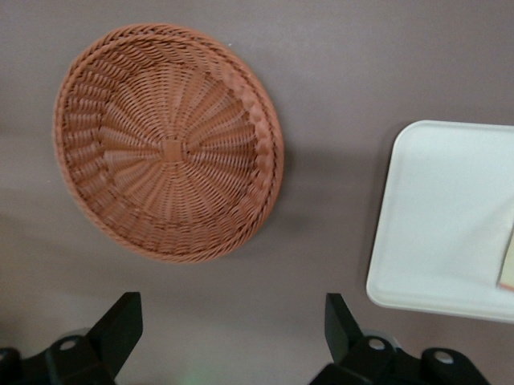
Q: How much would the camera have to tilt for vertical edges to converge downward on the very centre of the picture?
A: 19°
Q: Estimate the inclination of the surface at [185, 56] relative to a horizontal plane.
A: 62°
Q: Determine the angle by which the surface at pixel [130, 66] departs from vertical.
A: 37°
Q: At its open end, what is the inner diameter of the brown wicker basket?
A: 27.3 cm
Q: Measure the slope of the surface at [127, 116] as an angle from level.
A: 1°
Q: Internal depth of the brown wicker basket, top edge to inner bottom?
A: 4.6 cm
